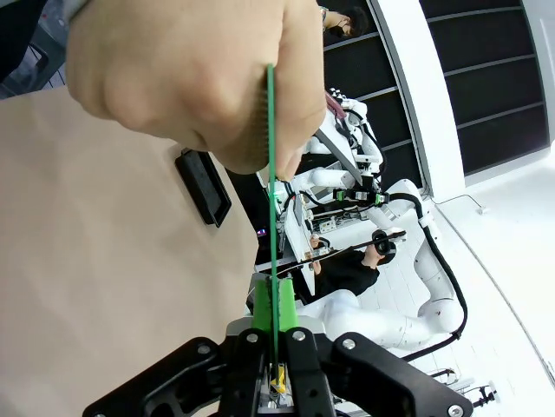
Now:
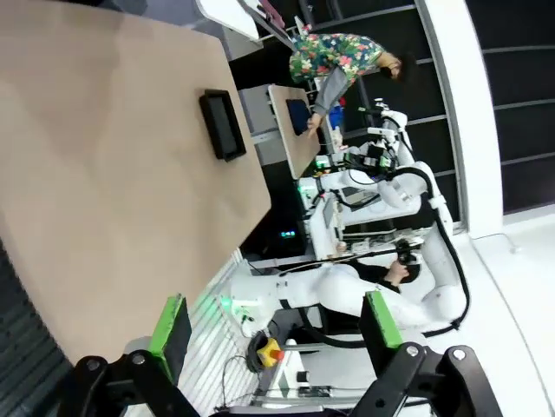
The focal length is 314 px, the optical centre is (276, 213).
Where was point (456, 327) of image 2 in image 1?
[458, 337]
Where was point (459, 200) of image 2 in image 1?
[419, 167]
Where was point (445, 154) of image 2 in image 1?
[400, 125]
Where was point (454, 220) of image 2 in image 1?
[417, 187]
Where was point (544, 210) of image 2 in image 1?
[504, 167]
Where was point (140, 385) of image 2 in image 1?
on the gripper
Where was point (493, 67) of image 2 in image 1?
[441, 34]
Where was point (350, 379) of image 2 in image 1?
hidden
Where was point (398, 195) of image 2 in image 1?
[386, 216]
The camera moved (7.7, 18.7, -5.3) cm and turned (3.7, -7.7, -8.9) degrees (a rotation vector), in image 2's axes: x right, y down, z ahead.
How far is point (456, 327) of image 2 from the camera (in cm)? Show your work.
Same point in image 1: (458, 337)
Lens distortion: too large to triangulate
Estimated depth: about 74.6 cm
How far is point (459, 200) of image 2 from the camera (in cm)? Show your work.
Same point in image 1: (419, 167)
Lens distortion: too large to triangulate
Estimated depth: about 447.2 cm
